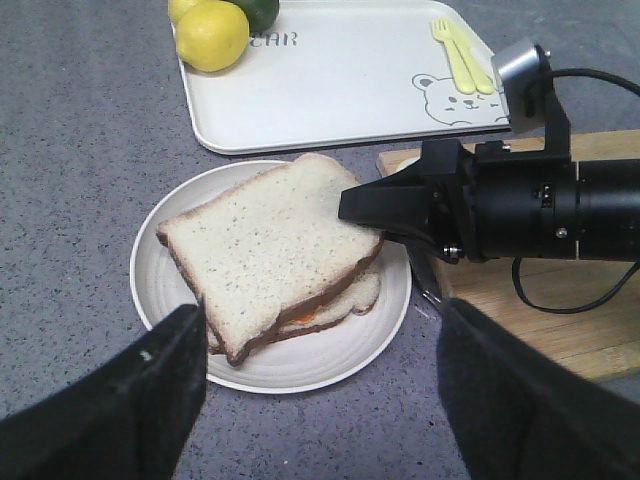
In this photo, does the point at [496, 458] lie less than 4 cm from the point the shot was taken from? no
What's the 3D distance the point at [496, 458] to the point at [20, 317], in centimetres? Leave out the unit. 33.0
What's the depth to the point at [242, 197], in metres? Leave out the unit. 0.354
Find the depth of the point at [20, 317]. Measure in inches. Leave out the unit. 12.8
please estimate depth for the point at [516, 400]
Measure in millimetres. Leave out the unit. 79
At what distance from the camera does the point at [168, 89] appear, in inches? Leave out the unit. 19.6
